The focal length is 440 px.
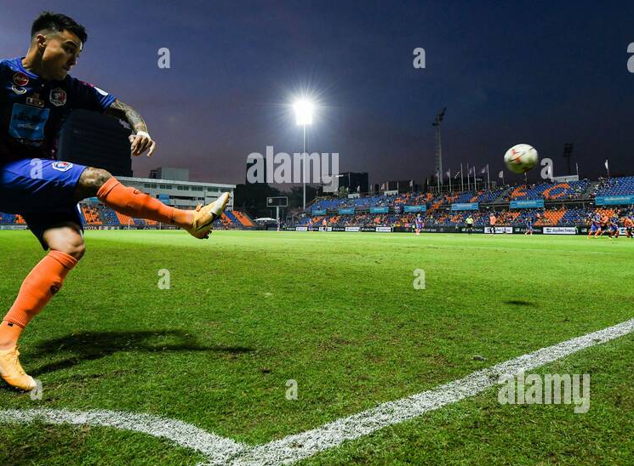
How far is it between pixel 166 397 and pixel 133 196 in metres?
1.29

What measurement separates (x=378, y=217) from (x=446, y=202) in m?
11.4

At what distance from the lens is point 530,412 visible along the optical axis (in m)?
2.17

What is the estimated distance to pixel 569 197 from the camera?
53.4 meters

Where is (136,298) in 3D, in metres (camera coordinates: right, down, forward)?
(-2.10, 0.75, 4.99)

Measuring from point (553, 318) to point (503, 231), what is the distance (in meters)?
50.1

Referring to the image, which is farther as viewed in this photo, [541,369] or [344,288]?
[344,288]

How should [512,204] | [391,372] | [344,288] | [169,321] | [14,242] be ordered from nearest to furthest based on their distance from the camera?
[391,372] → [169,321] → [344,288] → [14,242] → [512,204]

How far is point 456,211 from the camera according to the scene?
62383 millimetres

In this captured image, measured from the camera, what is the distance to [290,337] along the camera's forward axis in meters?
3.45

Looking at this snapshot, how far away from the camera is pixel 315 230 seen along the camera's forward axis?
66667mm

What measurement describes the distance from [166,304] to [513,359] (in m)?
3.37

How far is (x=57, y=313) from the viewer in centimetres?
415

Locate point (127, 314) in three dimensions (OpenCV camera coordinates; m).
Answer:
(-1.86, 0.78, 4.20)

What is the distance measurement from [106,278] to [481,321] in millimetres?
5401

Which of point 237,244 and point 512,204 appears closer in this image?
point 237,244

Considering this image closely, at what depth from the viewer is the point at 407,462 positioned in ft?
5.49

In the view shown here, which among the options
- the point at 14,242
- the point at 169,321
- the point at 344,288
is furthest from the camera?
the point at 14,242

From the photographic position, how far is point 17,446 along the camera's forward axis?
1.71 metres

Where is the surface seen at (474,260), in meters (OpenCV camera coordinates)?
(3.79, 0.64, 10.93)

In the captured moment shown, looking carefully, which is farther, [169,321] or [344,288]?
[344,288]

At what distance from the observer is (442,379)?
8.48ft

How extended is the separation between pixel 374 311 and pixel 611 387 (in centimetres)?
224
